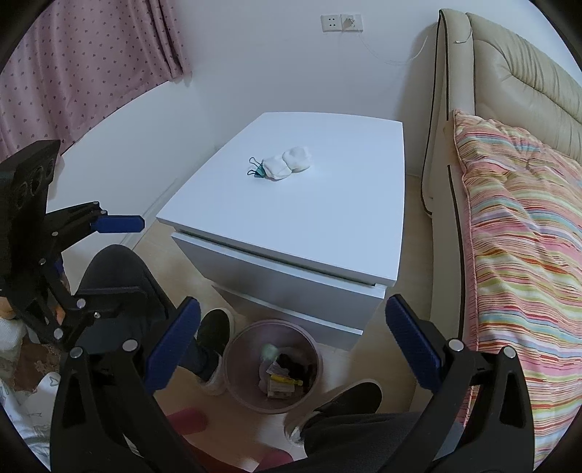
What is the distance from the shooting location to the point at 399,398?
0.441 meters

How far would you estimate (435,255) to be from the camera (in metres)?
0.581

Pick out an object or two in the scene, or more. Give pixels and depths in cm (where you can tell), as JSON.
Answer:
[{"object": "white bench", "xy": [309, 218], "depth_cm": 26.1}, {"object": "crumpled white tissue", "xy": [289, 166], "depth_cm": 30.3}, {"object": "small teal binder clip", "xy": [256, 171], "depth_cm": 32.3}, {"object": "striped quilt", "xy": [517, 233]}]

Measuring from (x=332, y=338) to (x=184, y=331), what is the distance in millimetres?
448

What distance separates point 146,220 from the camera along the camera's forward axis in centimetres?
106.4

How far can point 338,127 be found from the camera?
0.409m

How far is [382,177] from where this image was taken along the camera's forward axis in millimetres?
293

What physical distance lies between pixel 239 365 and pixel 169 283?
0.533 metres

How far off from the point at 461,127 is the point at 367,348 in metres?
0.691

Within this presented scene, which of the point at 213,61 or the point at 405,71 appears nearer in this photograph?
the point at 405,71

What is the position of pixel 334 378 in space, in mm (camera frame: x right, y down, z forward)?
(121, 398, 526)

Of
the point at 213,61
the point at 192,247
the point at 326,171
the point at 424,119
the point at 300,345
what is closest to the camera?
the point at 326,171

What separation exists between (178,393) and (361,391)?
563 millimetres

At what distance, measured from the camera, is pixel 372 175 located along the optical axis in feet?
0.975

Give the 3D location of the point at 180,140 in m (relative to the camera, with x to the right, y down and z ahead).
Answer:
(-0.665, -0.575, 1.145)

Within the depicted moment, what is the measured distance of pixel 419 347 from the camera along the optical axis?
2.76 inches

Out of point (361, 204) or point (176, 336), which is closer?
point (176, 336)

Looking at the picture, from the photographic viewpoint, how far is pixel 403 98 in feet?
2.460
